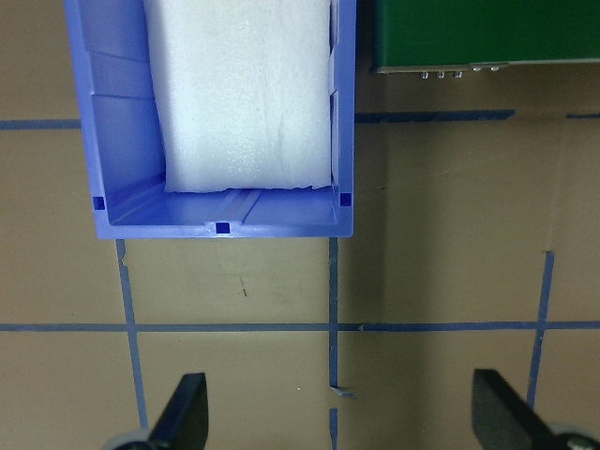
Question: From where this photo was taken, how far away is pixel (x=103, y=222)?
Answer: ~34.4 centimetres

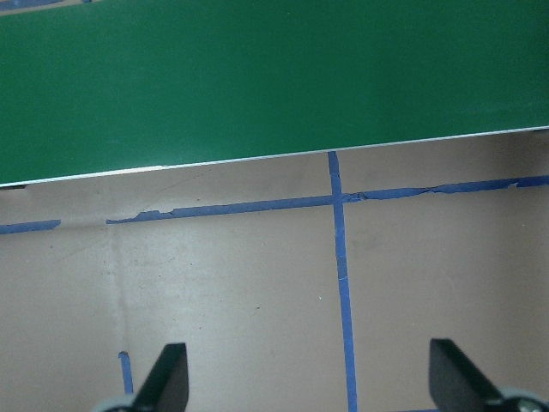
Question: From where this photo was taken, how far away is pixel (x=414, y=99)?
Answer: ~33.4 centimetres

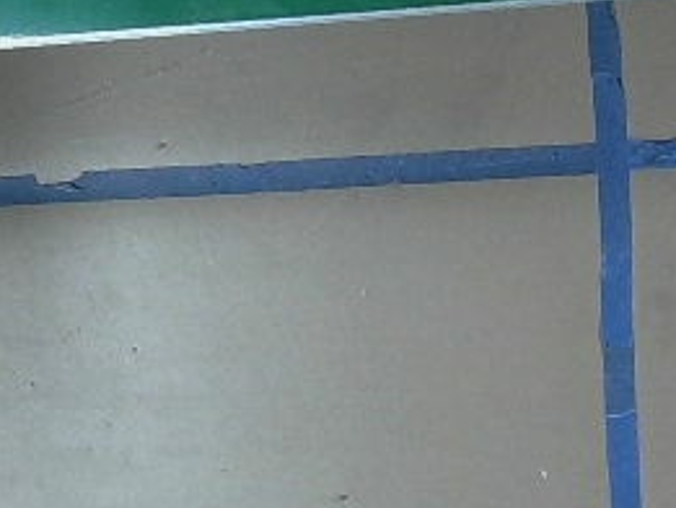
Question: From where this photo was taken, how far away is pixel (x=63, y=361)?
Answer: ~40.8 centimetres

